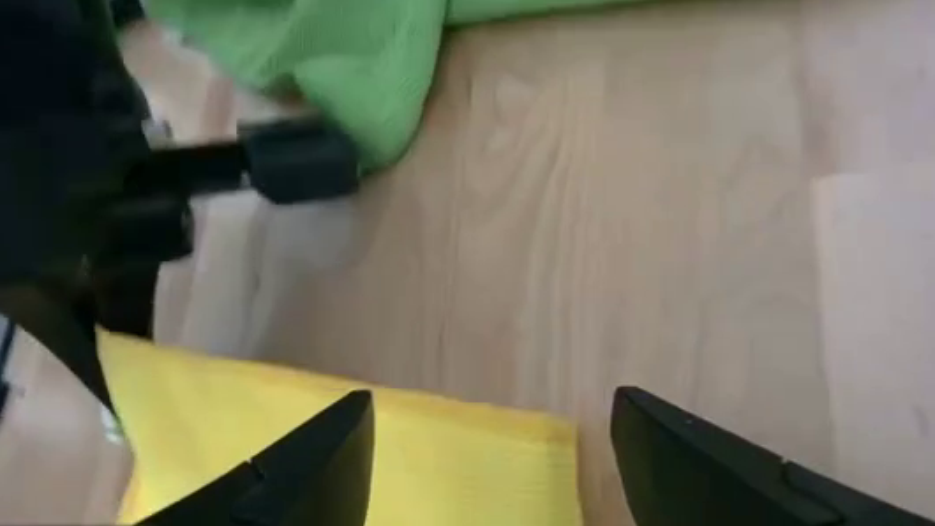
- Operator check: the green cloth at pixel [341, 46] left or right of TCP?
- Left, that's it.
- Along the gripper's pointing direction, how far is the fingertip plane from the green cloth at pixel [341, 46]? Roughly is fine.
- About 14cm along the axis.
